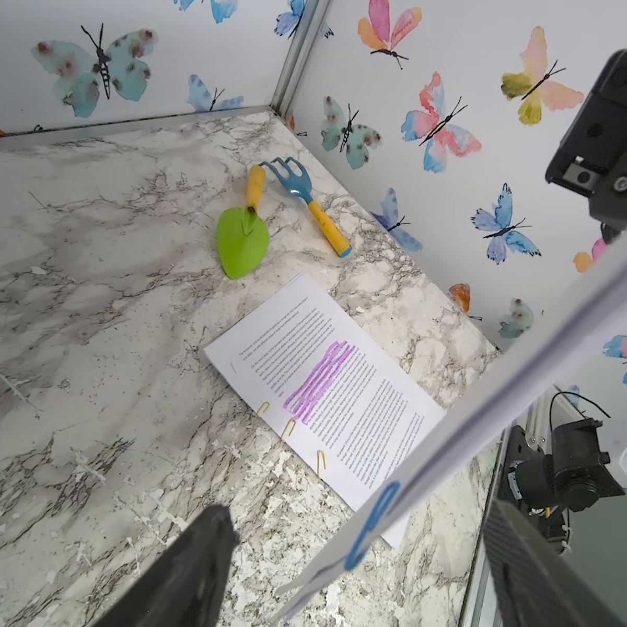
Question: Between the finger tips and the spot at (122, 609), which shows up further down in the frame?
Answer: the spot at (122, 609)

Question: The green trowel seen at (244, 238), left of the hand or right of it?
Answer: left

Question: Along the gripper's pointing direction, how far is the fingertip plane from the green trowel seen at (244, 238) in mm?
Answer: 409

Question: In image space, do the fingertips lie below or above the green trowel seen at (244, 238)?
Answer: below

